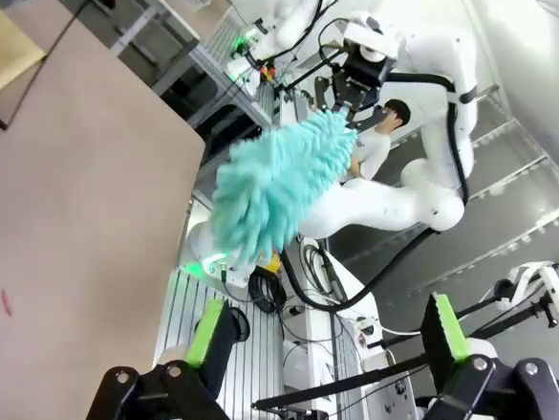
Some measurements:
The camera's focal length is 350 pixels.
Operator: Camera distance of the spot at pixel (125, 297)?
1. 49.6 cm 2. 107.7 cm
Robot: 1
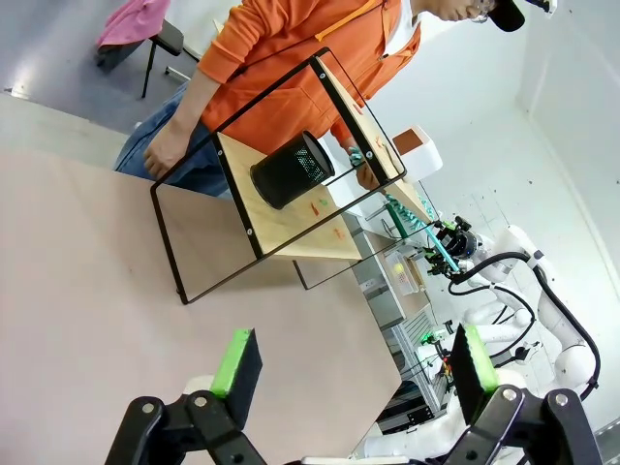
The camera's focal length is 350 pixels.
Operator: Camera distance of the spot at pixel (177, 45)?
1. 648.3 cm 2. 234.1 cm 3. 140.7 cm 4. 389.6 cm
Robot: 3
